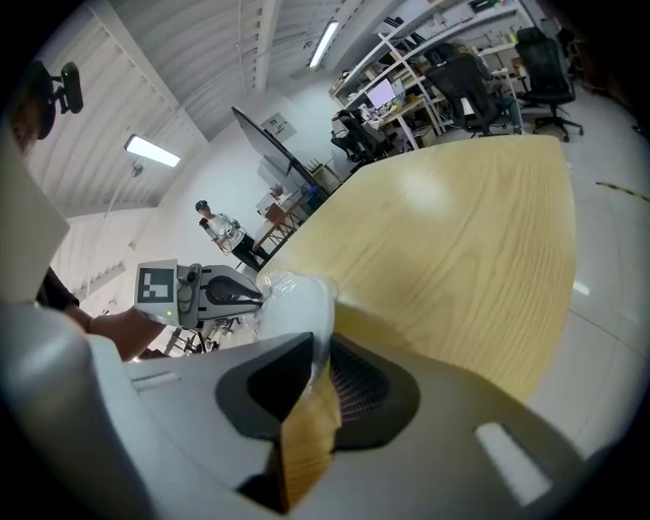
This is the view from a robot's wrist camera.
Prompt: Q: distance between the surface at 254,215 and the surface at 444,244?
Response: 336.9 cm

Prompt: How far is the surface at 344,240 located from the surface at 299,129?
Response: 358.3 cm

Prompt: depth from camera for the surface at 380,310
Response: 14.7 cm

Prompt: What distance separates the surface at 299,129 from the camera?
Response: 264.4 cm

Prompt: Which is closest to the camera between the surface at 254,221 and the surface at 444,244?
Response: the surface at 444,244

